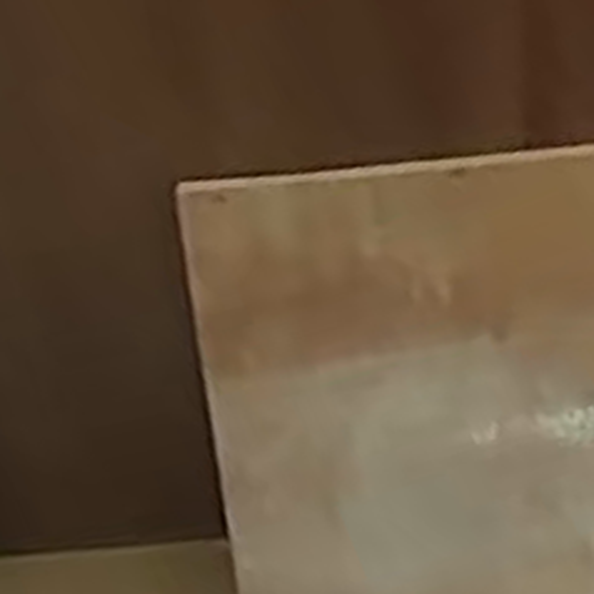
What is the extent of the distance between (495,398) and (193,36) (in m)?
0.273

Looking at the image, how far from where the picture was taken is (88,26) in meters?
0.732

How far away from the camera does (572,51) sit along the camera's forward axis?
2.555 ft

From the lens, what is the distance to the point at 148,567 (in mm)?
1046

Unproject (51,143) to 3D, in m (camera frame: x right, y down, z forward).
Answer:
(-0.121, -0.076, 0.785)

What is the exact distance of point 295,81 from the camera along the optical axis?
0.773m

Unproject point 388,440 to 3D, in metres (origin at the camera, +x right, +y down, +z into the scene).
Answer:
(0.053, 0.083, 0.879)

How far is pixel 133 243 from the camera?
0.844 metres

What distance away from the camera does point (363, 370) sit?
2.831ft

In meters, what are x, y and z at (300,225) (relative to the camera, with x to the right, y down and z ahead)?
(0.002, -0.038, 0.830)

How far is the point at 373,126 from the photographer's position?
31.59 inches

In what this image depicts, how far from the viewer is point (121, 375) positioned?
3.029 feet

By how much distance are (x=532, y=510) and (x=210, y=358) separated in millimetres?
211

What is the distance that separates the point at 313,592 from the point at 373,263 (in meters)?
0.217

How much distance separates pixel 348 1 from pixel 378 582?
1.173 feet

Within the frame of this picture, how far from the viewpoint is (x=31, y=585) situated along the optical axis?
1.035 m
